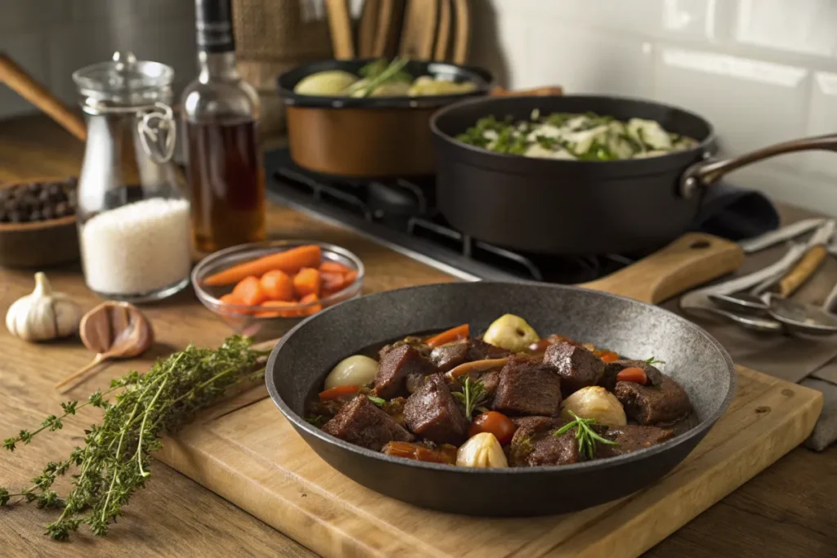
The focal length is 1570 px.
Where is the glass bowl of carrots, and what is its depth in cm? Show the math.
Location: (275, 283)
Endpoints: (195, 292), (362, 272)
Span in pixels = √((362 - 195)² + (292 - 272)²) = 168 px
True span ≈ 12.2 cm
Distance from the camera = focal length × true span / span in pixels = 1570 × 12.2 / 168 = 114.0 cm
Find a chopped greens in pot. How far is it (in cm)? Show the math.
Location: (575, 137)
Endpoints: (458, 136), (696, 140)
Span in pixels = √((696 - 458)² + (140 - 136)²) = 238 px
True span ≈ 18.2 cm
Distance from the camera = focal length × true span / span in pixels = 1570 × 18.2 / 238 = 120.1 cm
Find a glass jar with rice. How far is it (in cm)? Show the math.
Location: (132, 183)
Endpoints: (121, 53), (140, 301)
Span in pixels = √((140 - 121)² + (301 - 53)²) = 249 px
True span ≈ 18.2 cm
Distance from the camera = focal length × true span / span in pixels = 1570 × 18.2 / 249 = 114.8 cm
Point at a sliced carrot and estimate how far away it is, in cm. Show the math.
Location: (270, 265)
Endpoints: (203, 281), (320, 252)
Span in pixels = √((320 - 203)² + (281 - 252)²) = 121 px
True span ≈ 8.9 cm
Distance from the camera = focal length × true span / span in pixels = 1570 × 8.9 / 121 = 115.5 cm
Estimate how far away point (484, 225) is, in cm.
115.5
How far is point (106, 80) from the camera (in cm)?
113.8
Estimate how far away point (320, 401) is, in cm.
95.1
